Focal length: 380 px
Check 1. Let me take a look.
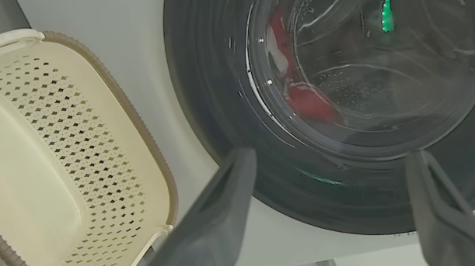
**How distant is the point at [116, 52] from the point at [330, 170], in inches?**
12.3in.

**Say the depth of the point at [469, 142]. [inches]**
16.0in.

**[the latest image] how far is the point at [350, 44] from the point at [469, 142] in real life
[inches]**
7.8in.

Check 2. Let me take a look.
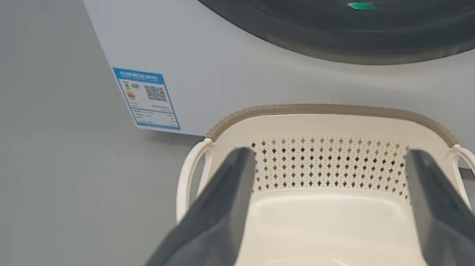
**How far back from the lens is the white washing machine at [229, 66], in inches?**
18.4in.

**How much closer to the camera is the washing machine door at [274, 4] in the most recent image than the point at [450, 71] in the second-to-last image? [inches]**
2.4in.

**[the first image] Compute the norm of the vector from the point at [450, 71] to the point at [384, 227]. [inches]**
8.4in.

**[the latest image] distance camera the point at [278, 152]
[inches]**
18.8in.

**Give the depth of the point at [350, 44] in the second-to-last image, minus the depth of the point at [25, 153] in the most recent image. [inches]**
-5.8in.

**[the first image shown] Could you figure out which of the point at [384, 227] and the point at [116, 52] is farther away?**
The point at [116, 52].

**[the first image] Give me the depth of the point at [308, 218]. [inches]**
19.0in.

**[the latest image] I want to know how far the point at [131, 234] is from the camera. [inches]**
20.2in.

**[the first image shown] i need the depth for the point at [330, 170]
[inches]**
19.4in.

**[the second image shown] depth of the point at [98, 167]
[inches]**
23.5in.

